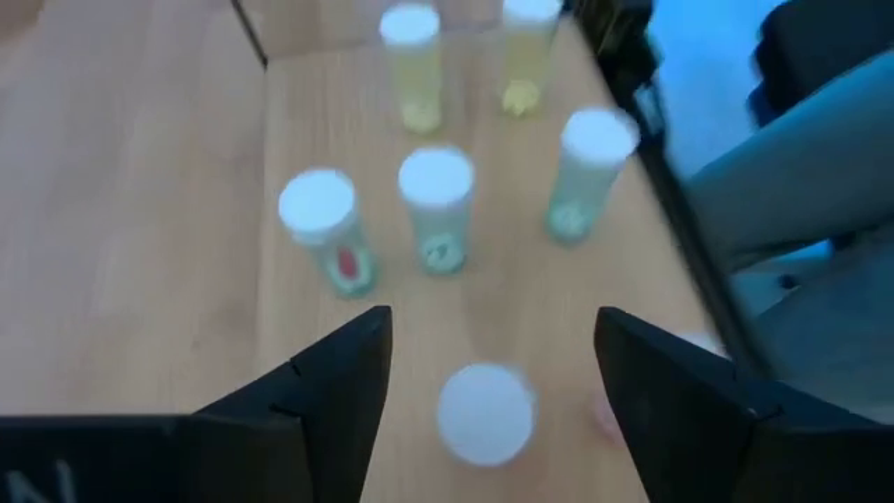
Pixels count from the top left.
Tell the distance of the fingers tips to the white-capped medicine bottle at (x=317, y=197). Measure in millimeters.
=> 83
